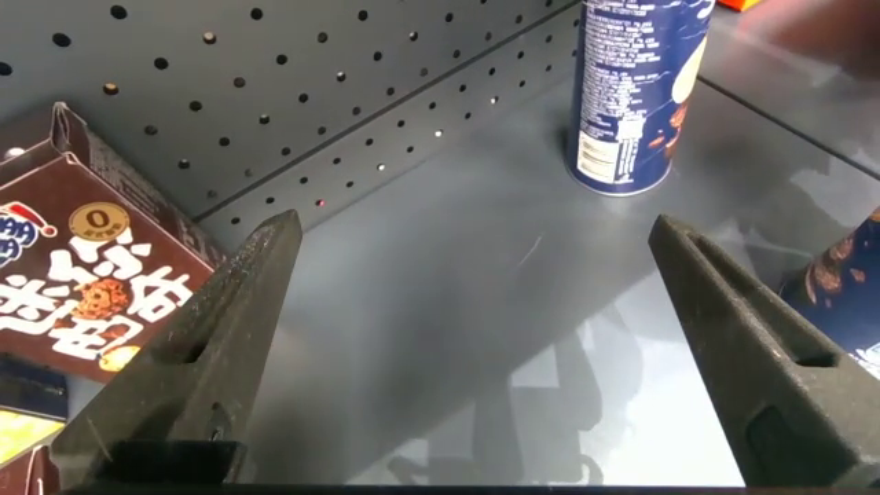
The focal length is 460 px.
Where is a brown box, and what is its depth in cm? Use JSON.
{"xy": [107, 259], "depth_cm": 19.8}
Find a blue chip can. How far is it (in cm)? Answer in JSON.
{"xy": [642, 35], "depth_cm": 19.4}
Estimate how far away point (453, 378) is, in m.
0.243
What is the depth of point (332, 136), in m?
0.278
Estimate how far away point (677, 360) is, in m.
0.229
